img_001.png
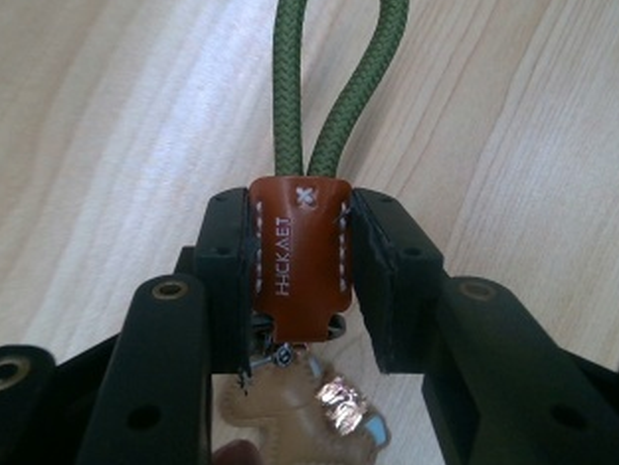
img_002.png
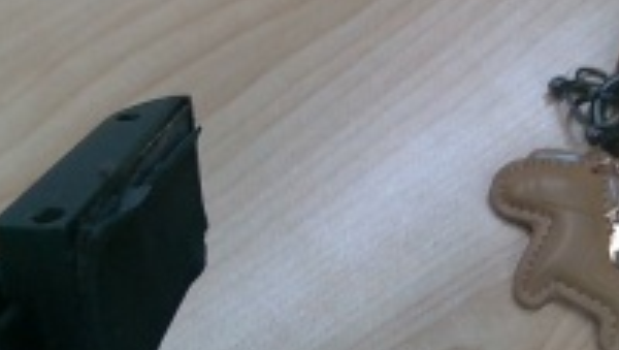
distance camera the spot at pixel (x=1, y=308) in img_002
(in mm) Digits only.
78
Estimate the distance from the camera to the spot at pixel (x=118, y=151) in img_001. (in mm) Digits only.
139
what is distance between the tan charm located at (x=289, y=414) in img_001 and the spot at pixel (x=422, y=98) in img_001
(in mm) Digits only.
116
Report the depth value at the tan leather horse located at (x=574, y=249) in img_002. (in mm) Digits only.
166
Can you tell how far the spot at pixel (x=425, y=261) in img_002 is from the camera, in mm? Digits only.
174
